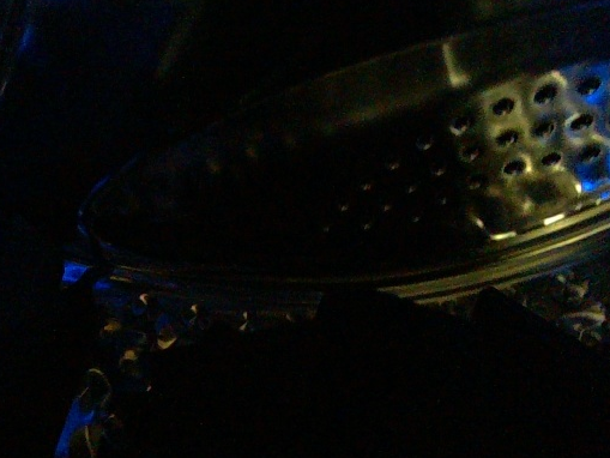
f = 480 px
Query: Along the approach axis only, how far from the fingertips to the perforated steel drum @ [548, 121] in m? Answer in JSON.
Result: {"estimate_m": 0.138}
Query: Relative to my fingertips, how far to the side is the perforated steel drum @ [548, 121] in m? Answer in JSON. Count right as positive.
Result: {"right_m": 0.140}
